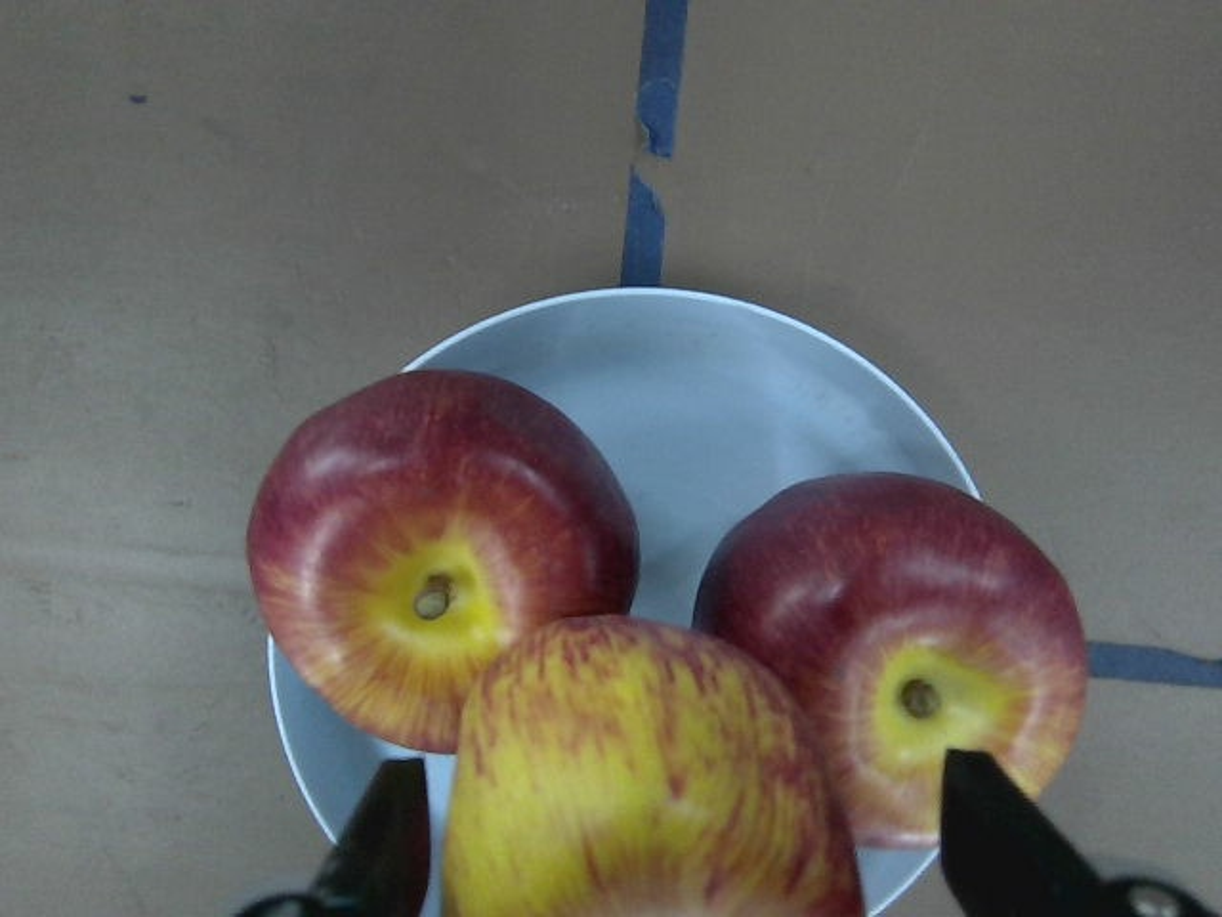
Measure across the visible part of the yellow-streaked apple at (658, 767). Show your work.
Real size: about 5.2 cm
Edges: (457, 767), (820, 767)
Apparent size = 820 - 457 = 363 px
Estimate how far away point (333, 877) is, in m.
0.112
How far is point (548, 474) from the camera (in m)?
0.164
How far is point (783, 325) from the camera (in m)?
0.205
